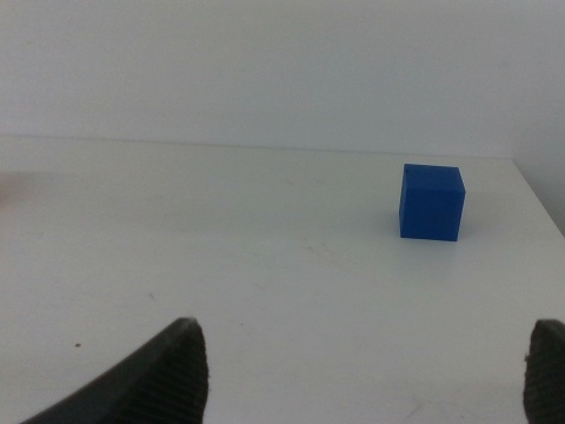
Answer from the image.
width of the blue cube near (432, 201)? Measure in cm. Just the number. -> 5.2
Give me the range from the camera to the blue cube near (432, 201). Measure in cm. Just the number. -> 45.1
